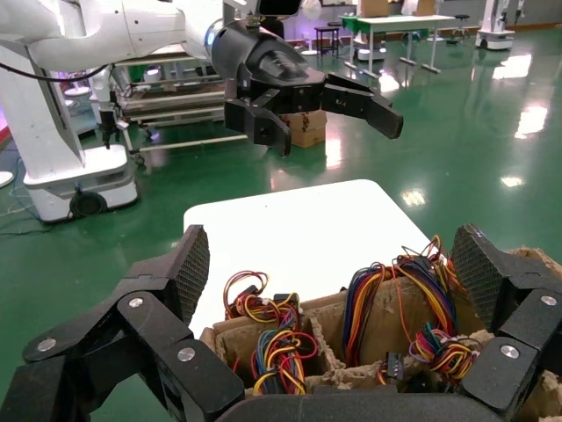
Work out how far the surface at 123,24 is from the camera's viewpoint.
0.56 m from the camera.
I need to know which of the surface at 194,134 and the surface at 295,222 is farther from the camera.
The surface at 194,134, by depth.
Taking depth into account, what's the distance between the surface at 194,134 and the surface at 156,19?
Around 2.59 m, point to point.
